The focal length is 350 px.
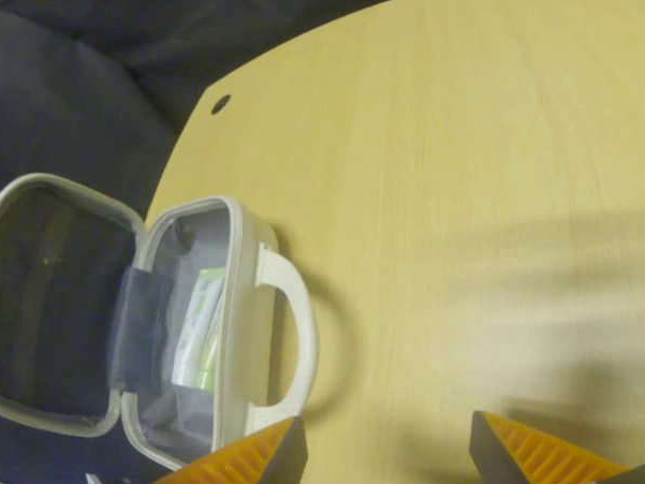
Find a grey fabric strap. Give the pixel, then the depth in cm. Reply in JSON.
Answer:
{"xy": [141, 330], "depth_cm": 35.0}

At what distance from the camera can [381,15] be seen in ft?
1.410

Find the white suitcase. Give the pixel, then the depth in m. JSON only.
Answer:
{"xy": [236, 309], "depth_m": 0.225}

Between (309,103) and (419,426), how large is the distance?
41.4 centimetres

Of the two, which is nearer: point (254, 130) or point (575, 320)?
point (575, 320)

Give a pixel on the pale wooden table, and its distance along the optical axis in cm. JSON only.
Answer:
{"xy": [551, 234], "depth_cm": 18.3}

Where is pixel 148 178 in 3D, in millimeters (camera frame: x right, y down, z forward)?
(-655, -278, 1149)

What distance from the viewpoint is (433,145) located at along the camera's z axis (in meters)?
0.267

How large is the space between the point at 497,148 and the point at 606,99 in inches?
4.54

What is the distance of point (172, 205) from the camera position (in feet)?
1.758

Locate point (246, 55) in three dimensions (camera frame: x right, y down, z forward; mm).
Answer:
(-253, -635, 873)

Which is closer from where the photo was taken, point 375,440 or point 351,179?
point 375,440

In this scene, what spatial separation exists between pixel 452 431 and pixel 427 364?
2.12 inches

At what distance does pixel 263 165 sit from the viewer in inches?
15.99

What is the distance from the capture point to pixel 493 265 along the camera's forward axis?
19.9 cm

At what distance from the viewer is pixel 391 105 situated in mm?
319

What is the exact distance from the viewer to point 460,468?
0.156m

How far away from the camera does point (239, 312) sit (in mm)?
228

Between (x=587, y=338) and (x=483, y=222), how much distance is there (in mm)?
112
